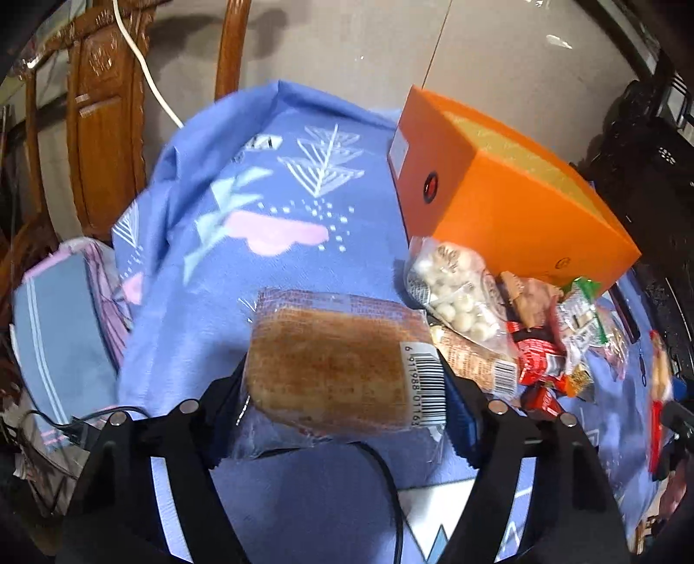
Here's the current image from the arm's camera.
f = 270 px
* **depth to the wrapped brown cake near (334, 360):** 8.7cm
* **the spot at (393, 122) rearward offset from the orange box near (521, 208):** 27.8cm
* **the spot at (220, 423)-to-spot at (452, 75) depth gap:** 29.5cm
* **the spot at (496, 215) distance to camera:** 17.2cm
* **the spot at (423, 208) depth from viewpoint:** 21.7cm
* **nearer of the spot at (379, 430) and the spot at (171, 161):** the spot at (379, 430)
* **Euclidean distance the spot at (171, 161) to the wrapped brown cake near (334, 360):** 32.7cm
